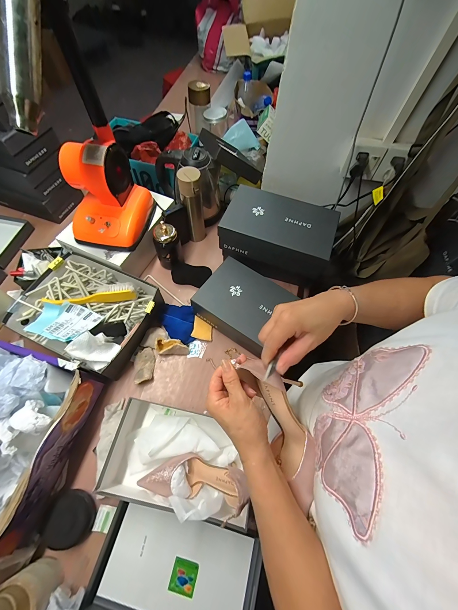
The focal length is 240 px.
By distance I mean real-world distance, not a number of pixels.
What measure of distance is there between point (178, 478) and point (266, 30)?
1682 mm

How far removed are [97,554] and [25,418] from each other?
0.317 metres

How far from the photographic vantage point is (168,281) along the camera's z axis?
0.764 m

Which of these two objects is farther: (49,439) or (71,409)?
(71,409)

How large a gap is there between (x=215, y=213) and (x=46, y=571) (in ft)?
3.221

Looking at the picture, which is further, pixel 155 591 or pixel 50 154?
pixel 50 154

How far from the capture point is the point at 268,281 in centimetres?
65.7

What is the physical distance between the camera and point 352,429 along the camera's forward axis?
0.826 feet

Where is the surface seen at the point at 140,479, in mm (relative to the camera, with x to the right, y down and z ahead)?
(-195, 382, 525)

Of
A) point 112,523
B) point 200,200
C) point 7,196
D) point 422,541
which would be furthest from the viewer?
point 7,196

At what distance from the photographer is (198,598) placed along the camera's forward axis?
1.533 feet

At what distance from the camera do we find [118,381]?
2.072ft

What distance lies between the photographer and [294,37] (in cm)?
44.6

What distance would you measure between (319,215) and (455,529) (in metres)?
0.633

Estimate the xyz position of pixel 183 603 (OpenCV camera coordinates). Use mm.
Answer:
(-88, 582, 467)

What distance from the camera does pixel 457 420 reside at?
0.187 meters

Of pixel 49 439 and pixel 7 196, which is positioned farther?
pixel 7 196

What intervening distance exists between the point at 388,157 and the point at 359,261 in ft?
0.983

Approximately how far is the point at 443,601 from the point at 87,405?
2.024ft

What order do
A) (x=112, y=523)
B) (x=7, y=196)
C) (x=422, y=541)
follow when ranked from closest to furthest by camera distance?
(x=422, y=541)
(x=112, y=523)
(x=7, y=196)

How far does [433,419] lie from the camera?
7.82 inches

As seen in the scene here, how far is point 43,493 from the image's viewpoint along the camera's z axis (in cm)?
49.3

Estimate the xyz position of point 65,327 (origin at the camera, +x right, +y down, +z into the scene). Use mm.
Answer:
(-404, 56, 590)
